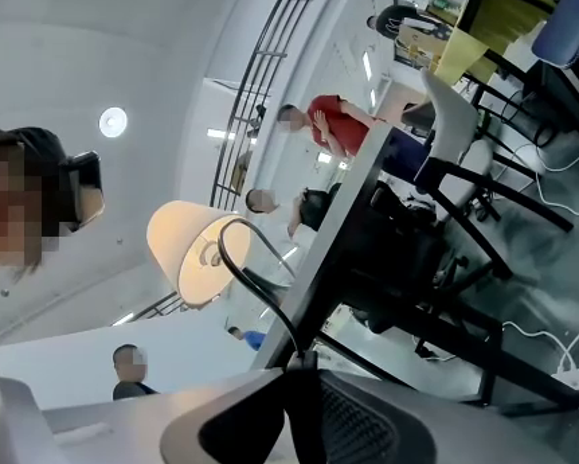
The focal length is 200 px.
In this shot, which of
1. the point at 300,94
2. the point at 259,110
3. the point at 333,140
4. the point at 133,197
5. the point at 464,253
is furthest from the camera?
the point at 133,197

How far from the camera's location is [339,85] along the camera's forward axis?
359.7cm

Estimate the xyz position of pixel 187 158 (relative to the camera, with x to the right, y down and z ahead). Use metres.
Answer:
(-2.515, -1.886, 4.823)

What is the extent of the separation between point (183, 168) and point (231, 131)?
1855 millimetres

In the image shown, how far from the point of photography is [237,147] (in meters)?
3.892

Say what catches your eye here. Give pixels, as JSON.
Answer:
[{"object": "dark inline switch", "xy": [294, 394]}, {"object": "lamp", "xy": [188, 250]}]

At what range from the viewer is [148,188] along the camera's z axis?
175.56 inches

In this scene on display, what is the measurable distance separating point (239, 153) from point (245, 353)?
11.216 feet

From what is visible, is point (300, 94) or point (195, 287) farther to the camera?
point (300, 94)

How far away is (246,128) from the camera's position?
12.097 ft

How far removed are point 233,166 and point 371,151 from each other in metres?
4.243

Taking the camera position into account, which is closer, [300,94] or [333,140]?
[333,140]

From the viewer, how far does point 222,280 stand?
483 mm

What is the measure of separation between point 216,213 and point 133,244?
5.947m

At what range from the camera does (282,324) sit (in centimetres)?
18.1

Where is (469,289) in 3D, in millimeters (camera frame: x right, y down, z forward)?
(972, 272, 827)

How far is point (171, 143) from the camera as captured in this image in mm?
4289

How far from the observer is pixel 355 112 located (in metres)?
1.351
